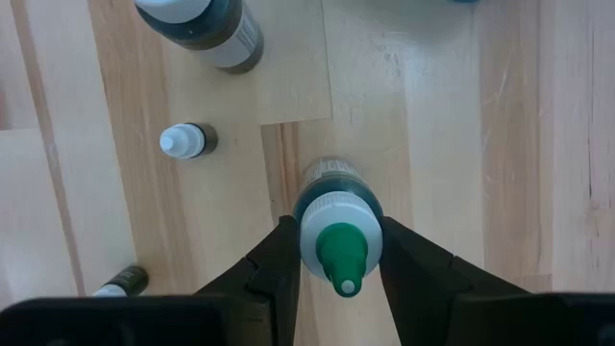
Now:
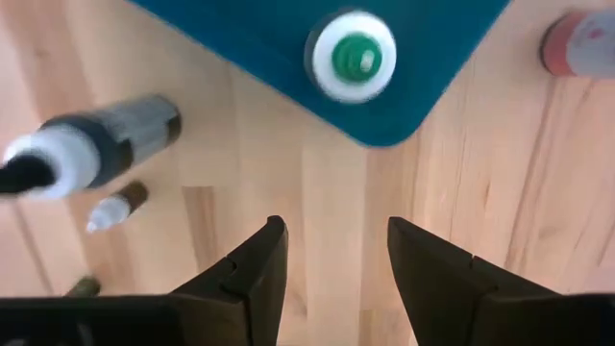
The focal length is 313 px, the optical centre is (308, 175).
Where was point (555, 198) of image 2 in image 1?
out of view
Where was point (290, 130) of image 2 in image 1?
[389, 41]
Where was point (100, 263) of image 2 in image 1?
[151, 244]
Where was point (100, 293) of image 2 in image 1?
[144, 290]
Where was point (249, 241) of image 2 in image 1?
on the gripper
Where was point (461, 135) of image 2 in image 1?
[588, 30]
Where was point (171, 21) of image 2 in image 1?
out of view
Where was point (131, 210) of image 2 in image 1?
[203, 148]
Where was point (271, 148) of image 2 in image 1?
[367, 66]
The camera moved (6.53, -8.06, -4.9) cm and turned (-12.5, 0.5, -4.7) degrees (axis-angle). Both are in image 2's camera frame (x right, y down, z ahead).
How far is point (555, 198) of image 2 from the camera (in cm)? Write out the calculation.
In image 1: out of view, so can't triangulate
Depth by eye: about 22.2 cm
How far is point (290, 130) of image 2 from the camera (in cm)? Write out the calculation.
In image 1: (389, 41)
Lens distortion: small
Without the rotation = (389, 41) rotated by (12.5, -0.5, 4.7) degrees = (411, -41)
Disparity in y = -41 - 130 = -171 px
Pixels from centre = -41 - 175 = -216 px
Depth = (focal length * move down - pixels from centre * move ahead) / disparity = (313 * (-8.06) - (-216) * (-4.9)) / (-171) = (-2522.78 - 1058.4) / (-171) = -3581.18 / (-171) = 20.9 cm
